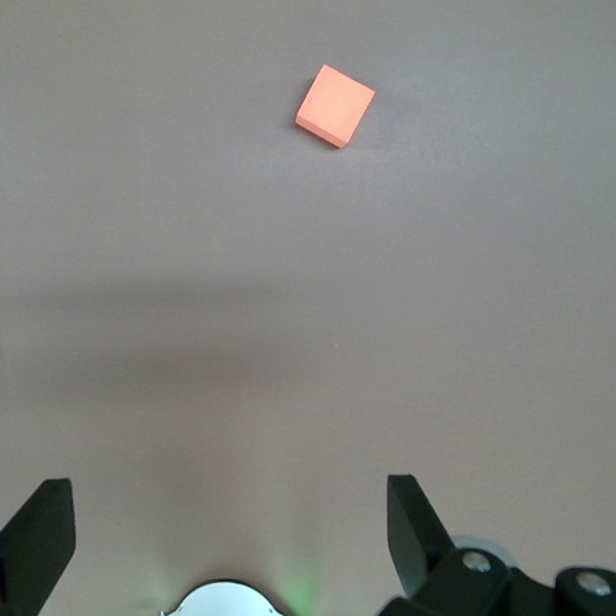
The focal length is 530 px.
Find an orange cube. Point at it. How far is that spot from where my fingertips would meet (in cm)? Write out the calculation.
Where the fingertips would meet: at (230, 486), depth ~ 16.4 cm
Orange cube: at (337, 101), depth ~ 55.8 cm
Forward = object depth - fingertip depth = 55.8 - 16.4 = 39.4 cm
Right of the fingertips ~ 8.6 cm
Down from the fingertips ~ -26.1 cm
Distance = sqrt(forward**2 + right**2 + down**2) = sqrt(39.4**2 + 8.6**2 + (-26.1)**2) = 48.0 cm
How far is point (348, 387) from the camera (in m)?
0.676
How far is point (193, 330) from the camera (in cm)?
67.0
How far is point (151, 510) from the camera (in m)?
0.717
